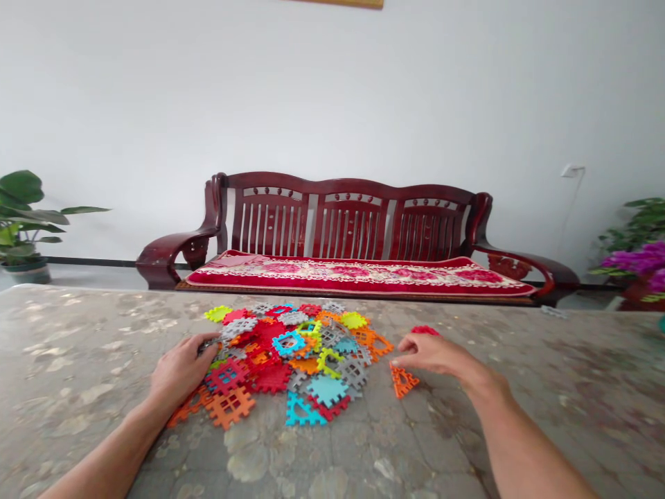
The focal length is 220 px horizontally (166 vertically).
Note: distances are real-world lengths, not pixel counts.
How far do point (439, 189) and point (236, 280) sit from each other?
4.513 feet

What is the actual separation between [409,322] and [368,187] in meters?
1.067

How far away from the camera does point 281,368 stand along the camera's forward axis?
369 mm

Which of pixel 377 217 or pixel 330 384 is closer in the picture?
pixel 330 384

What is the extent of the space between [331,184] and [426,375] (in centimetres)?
121.8

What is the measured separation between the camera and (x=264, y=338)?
0.415m

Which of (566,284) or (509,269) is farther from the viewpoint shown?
(509,269)

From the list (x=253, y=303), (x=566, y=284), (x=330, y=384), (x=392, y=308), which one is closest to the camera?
(x=330, y=384)

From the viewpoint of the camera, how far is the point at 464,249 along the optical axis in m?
1.508

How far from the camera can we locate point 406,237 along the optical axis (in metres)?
1.454

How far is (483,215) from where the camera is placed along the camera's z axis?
1421mm

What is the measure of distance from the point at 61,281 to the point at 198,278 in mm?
1577

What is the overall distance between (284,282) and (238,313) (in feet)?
1.351

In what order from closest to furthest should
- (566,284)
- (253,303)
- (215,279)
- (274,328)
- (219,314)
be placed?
(274,328)
(219,314)
(253,303)
(215,279)
(566,284)

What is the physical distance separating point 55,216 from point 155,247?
83.6cm

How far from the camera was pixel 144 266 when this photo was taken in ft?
2.547

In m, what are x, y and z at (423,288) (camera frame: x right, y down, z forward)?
(0.404, 0.231, 1.018)

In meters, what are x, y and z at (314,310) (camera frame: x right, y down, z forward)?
(-0.047, 0.195, 0.531)

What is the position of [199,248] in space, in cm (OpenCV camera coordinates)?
(-70.0, -1.0, 109.0)

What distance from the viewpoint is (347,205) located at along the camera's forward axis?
135.9cm

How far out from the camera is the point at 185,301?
542 millimetres

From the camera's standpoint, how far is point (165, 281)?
0.822 m
